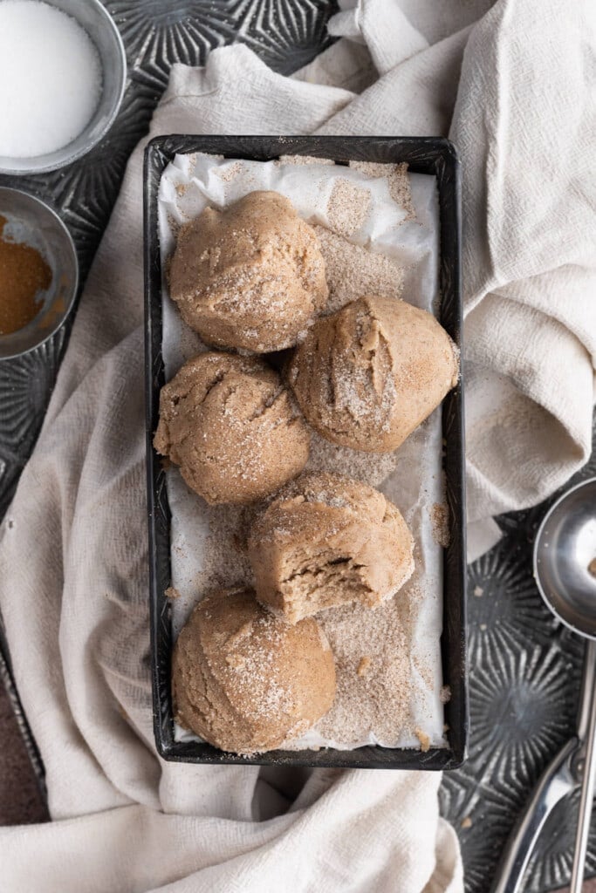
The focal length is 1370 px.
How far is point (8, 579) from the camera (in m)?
0.600
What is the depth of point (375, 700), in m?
0.536
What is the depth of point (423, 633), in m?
0.532
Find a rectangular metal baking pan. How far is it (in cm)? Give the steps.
Location: (452, 460)
Endpoints: (313, 139), (318, 765)
Size in pixels = √((318 − 313)² + (765 − 139)²) = 626 px
Real size ≈ 23.9 cm
Depth = focal length × real size / size in pixels = 1370 × 23.9 / 626 = 52.3 cm
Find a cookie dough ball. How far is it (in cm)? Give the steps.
Location: (373, 373)
Endpoints: (302, 409), (447, 334)
Size in pixels = √((447 − 302)² + (409 − 334)²) = 163 px
Real size ≈ 5.9 cm
Depth = focal length × real size / size in pixels = 1370 × 5.9 / 163 = 49.6 cm
